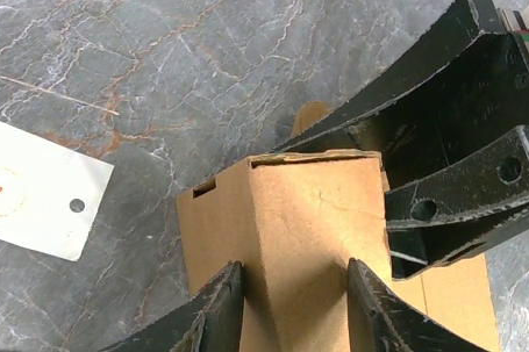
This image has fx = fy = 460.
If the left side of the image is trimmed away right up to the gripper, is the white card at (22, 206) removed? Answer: Yes
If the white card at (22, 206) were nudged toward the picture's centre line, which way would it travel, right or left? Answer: Right
